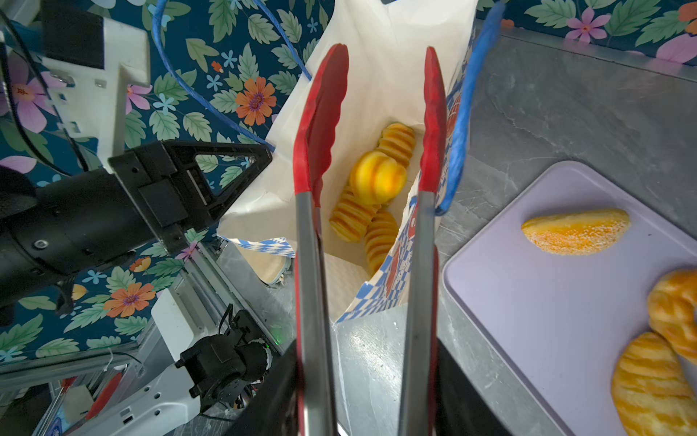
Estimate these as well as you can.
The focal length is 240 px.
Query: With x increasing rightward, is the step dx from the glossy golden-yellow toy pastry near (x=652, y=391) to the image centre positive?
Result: no
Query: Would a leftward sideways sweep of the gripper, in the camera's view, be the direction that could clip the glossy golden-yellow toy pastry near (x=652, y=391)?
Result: no
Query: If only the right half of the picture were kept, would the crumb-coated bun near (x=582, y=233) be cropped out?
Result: no
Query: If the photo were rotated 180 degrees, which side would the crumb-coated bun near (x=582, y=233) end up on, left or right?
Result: left
